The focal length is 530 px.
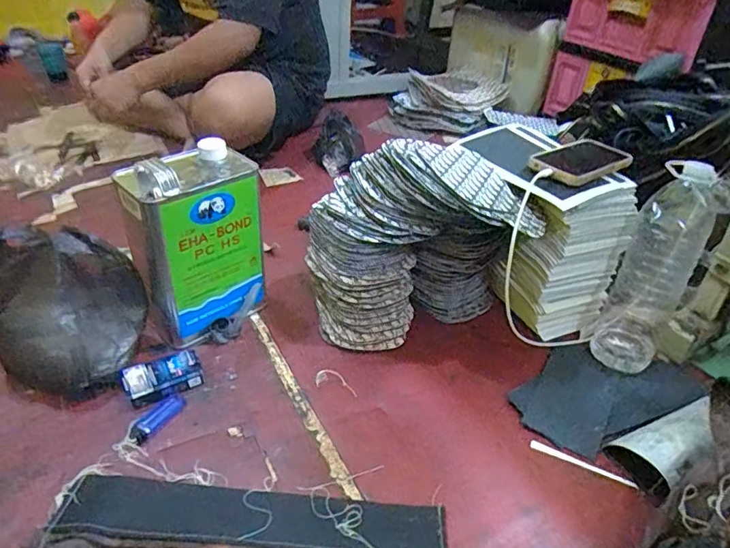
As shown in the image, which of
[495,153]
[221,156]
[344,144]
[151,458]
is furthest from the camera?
[344,144]

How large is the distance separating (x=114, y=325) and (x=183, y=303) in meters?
0.094

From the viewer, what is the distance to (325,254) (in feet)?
2.552

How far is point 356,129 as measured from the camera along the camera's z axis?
4.407ft

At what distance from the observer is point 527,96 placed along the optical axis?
5.531ft

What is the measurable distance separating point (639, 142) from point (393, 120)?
33.54 inches

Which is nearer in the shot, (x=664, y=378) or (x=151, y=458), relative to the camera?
(x=151, y=458)

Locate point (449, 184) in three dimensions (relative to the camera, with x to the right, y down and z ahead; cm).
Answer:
(10.7, -11.4, 67.4)

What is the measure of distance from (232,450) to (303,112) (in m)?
1.204

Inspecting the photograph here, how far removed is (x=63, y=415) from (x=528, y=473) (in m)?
0.598

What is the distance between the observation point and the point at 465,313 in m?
0.877

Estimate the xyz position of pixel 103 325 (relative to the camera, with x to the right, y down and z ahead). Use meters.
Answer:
(-0.355, 0.070, 0.718)

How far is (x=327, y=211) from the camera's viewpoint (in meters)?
0.772

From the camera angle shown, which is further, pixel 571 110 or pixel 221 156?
pixel 571 110

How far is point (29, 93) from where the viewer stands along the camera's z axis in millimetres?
1857

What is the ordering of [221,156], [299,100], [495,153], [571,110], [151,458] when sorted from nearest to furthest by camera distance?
[151,458] → [221,156] → [495,153] → [571,110] → [299,100]

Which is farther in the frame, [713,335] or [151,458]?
[713,335]

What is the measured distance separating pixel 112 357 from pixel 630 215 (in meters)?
0.758

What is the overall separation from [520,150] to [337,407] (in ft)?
1.752

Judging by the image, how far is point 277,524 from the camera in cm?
56.0

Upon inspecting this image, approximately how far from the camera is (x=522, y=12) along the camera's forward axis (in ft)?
5.130

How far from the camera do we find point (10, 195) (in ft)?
4.026

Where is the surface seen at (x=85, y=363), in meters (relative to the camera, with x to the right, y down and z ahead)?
(-0.375, 0.120, 0.708)
